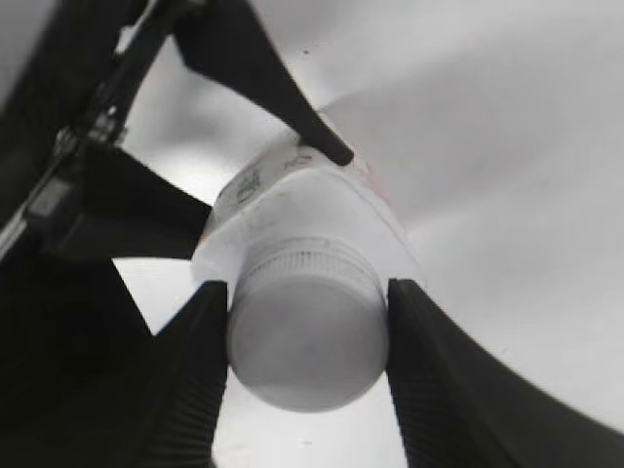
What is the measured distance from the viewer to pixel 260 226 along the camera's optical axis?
12.5 cm

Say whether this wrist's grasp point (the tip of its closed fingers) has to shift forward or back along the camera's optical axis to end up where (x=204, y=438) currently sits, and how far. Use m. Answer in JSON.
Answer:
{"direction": "back", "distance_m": 0.027}

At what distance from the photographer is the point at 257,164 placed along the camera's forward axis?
0.160 meters

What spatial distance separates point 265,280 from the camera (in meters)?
0.107

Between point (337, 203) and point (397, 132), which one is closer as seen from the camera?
point (337, 203)

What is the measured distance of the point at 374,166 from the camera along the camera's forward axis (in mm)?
221

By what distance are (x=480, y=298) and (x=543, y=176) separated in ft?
0.212

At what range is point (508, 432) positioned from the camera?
6.2 centimetres

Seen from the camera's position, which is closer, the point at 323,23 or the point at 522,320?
the point at 323,23

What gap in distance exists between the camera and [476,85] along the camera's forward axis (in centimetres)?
20.8

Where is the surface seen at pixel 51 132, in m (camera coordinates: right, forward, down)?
(-0.058, 0.106, -0.019)

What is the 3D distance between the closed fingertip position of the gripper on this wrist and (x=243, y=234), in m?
0.028

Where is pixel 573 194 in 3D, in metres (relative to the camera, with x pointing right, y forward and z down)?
(0.117, 0.218, -0.010)

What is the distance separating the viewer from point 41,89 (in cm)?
9.7

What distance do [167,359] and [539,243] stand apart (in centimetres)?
19.4

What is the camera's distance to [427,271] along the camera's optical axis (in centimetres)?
23.3

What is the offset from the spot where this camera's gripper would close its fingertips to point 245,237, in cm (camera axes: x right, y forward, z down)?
(-1.7, 0.6, -2.0)

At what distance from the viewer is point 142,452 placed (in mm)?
60

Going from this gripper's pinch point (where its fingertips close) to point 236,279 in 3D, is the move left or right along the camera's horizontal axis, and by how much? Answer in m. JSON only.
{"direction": "left", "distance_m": 0.020}

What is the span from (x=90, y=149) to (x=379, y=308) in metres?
0.103

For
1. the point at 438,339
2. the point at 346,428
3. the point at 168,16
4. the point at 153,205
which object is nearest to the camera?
the point at 438,339

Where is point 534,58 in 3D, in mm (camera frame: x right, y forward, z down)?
(93, 204, -66)

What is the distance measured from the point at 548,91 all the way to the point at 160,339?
7.50 inches

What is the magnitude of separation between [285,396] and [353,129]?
5.33 inches

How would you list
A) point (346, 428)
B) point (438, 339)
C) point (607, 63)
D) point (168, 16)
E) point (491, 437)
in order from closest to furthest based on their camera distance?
point (491, 437) → point (438, 339) → point (168, 16) → point (607, 63) → point (346, 428)

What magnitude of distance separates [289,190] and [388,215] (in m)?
0.030

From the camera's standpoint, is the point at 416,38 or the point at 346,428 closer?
the point at 416,38
